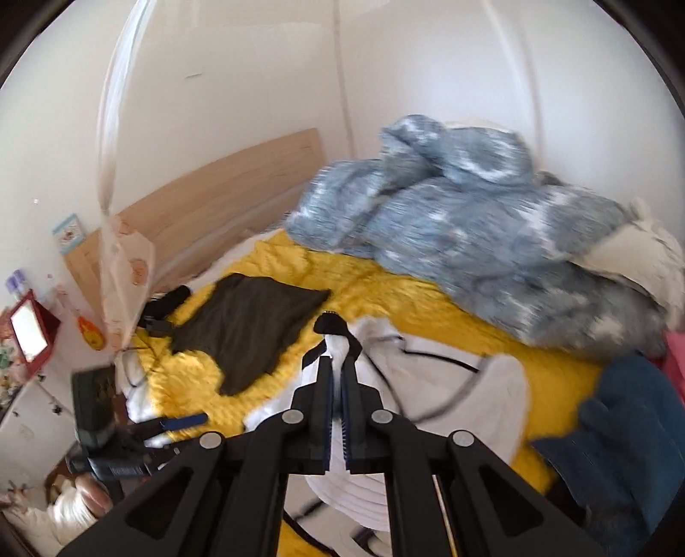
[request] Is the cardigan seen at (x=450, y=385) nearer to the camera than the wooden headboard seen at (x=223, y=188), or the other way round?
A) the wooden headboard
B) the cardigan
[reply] B) the cardigan
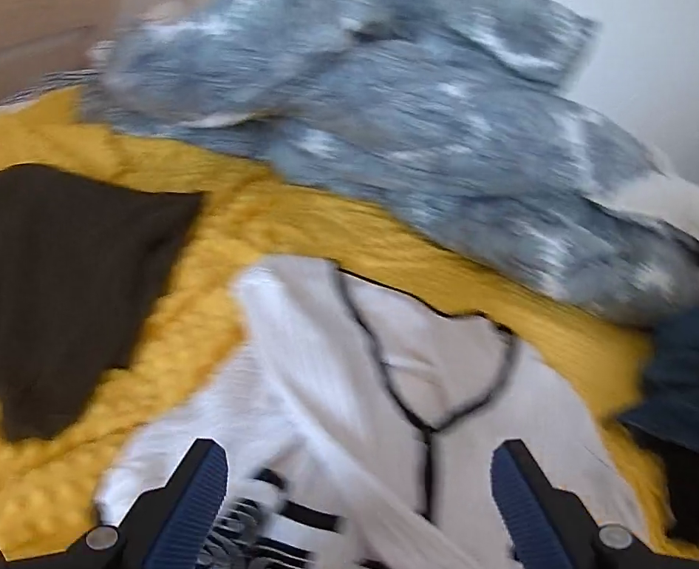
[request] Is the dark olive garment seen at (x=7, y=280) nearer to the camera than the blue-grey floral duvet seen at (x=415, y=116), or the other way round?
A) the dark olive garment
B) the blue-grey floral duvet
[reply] A) the dark olive garment
